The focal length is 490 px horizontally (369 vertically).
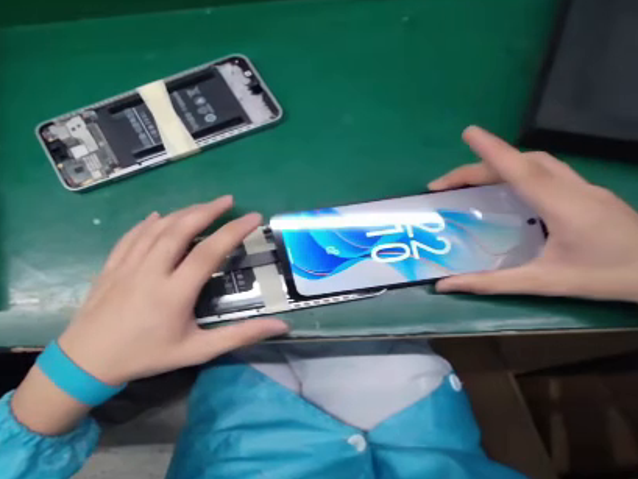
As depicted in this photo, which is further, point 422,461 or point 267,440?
point 267,440

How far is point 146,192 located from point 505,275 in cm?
24.5

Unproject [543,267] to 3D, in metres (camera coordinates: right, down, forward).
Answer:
(0.122, 0.023, 0.297)

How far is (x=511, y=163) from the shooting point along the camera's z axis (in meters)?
0.285

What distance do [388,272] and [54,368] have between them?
0.219 meters

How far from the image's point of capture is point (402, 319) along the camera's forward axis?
0.323 m

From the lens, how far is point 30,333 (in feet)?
1.002

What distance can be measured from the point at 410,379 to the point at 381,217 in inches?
8.60

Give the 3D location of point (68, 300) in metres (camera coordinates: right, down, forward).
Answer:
(-0.176, 0.057, 0.313)

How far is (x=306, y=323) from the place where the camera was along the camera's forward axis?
0.319 meters

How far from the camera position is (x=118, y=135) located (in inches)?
13.59

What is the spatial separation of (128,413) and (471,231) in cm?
88.3

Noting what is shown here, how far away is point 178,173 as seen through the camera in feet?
1.128

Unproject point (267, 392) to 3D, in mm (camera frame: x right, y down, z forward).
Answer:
(-49, 197, 449)

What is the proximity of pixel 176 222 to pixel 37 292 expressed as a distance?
13.2cm

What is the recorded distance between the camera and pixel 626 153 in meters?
0.373

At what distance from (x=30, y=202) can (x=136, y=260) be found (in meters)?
0.133

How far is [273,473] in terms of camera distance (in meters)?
0.382

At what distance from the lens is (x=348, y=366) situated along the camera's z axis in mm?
429
